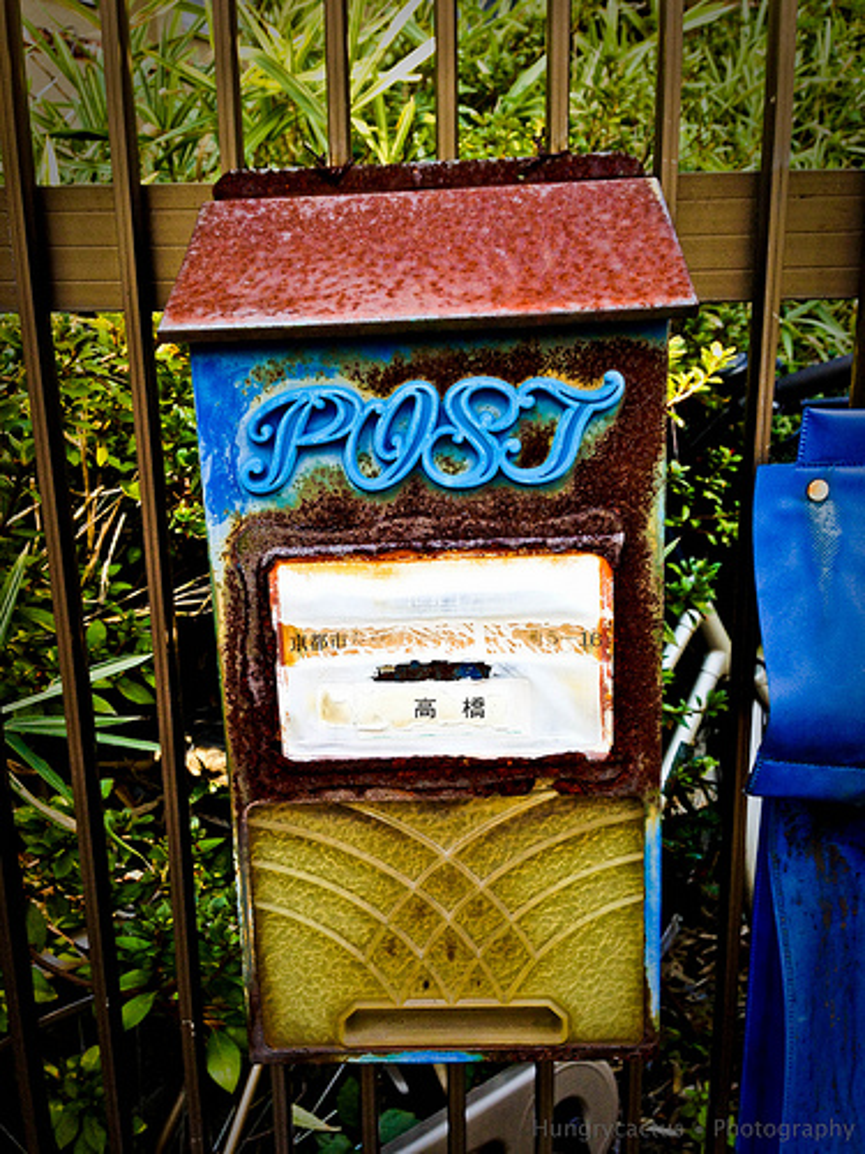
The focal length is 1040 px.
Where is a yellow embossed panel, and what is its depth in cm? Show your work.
Pixel: (450, 922)
Edge pixels: (257, 922), (640, 922)
Span in the image = 640 - 257 = 383 px
Physical span: about 19.3 cm
Distance from the camera = focal length * physical span / span in the image = 1040 * 19.3 / 383 = 52.4 cm
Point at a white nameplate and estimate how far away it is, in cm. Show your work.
Pixel: (444, 656)
Edge pixels: (280, 658), (610, 654)
Span in the image = sqrt((610 - 280)^2 + (658 - 654)^2) = 330 px
Physical span: about 15.6 cm
Distance from the camera = focal length * physical span / span in the image = 1040 * 15.6 / 330 = 49.2 cm
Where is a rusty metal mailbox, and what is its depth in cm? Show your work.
Pixel: (439, 594)
Edge pixels: (425, 171), (453, 1058)
Span in the image = sqrt((453 - 425)^2 + (1058 - 171)^2) = 887 px
Physical span: about 41.6 cm
Distance from the camera = focal length * physical span / span in the image = 1040 * 41.6 / 887 = 48.8 cm
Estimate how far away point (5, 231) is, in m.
0.556
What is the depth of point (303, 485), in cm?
48.8
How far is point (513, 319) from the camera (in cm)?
46.3
